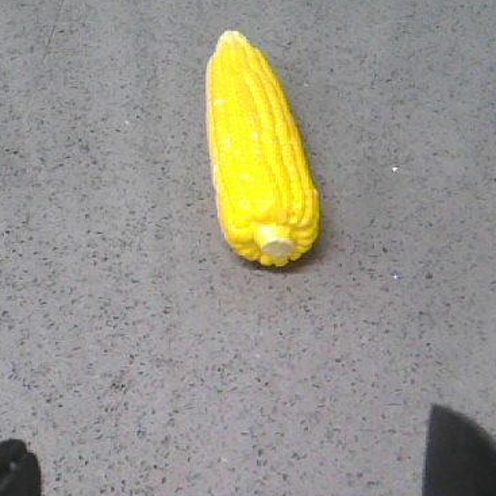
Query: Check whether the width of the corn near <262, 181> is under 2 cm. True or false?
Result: False.
